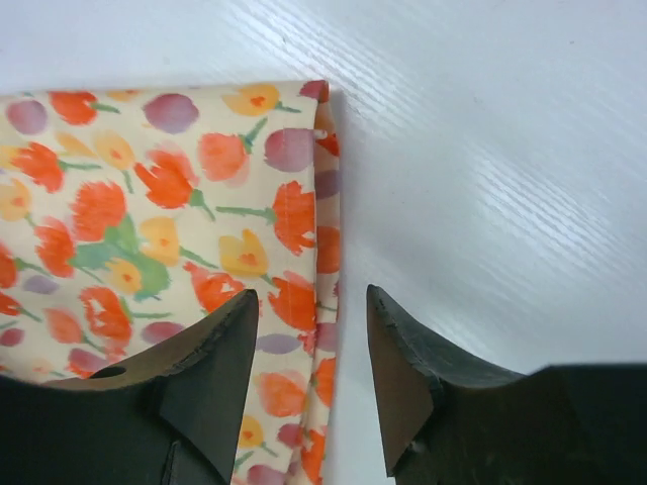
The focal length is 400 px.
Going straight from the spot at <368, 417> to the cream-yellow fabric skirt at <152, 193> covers 17.0 cm.
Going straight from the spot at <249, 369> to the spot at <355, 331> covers 9.0 cm.
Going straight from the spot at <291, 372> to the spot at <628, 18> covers 21.5 cm.
